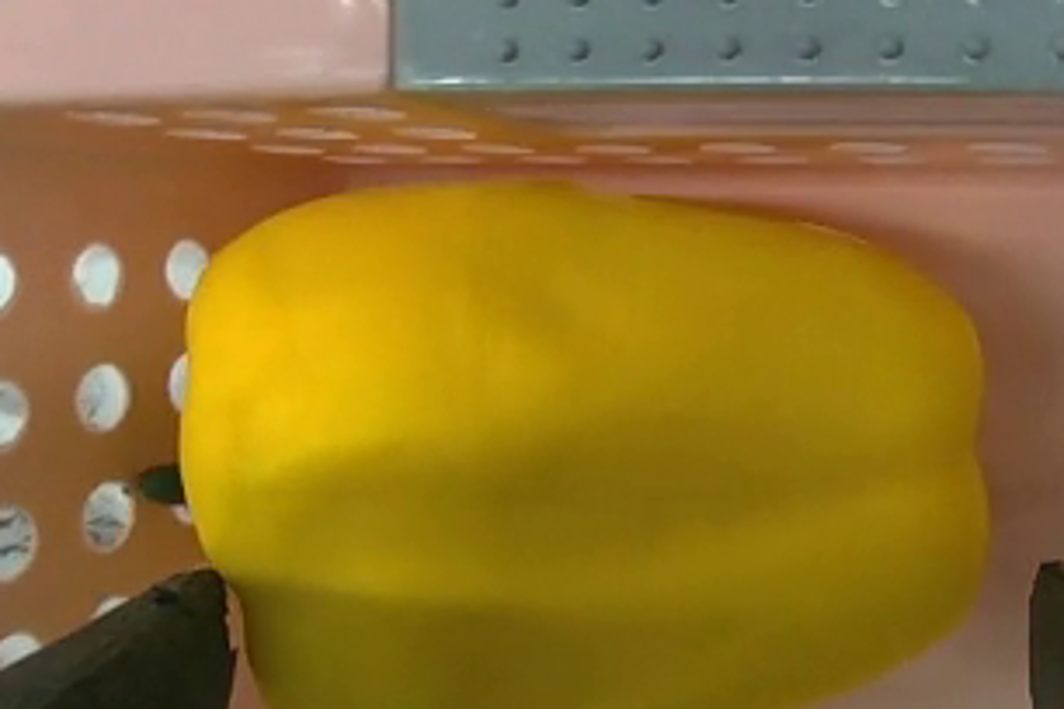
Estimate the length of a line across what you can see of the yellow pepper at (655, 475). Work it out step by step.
True size ≈ 8.7 cm
Edges: (191, 498), (979, 459)
Size in the image = √((979 − 191)² + (498 − 459)²) = 789 px
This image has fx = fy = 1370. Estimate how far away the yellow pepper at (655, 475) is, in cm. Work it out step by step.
Distance = focal length × true size ÷ size in the image = 1370 × 8.7 ÷ 789 = 15.1 cm
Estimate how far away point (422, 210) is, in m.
0.145
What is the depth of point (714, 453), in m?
0.142
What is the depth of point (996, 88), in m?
0.100
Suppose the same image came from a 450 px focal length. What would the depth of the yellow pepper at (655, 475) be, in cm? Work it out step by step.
Distance = focal length × true size ÷ size in the image = 450 × 8.7 ÷ 789 = 5.0 cm
